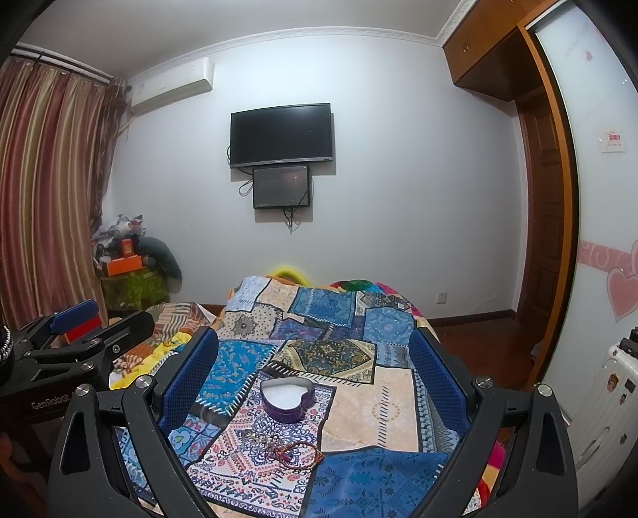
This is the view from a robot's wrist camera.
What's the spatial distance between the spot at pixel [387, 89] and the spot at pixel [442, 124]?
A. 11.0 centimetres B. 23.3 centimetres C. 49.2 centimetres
C. 49.2 centimetres
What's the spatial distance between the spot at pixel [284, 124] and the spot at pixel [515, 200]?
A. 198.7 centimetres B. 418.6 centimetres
A. 198.7 centimetres
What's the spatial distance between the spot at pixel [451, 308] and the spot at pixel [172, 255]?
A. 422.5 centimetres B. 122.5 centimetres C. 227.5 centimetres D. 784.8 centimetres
C. 227.5 centimetres
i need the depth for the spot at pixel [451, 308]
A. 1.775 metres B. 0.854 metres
A. 1.775 metres
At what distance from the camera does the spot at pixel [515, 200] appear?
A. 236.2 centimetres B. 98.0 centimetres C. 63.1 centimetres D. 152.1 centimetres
D. 152.1 centimetres
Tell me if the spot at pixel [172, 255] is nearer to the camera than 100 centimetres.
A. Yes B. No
B. No
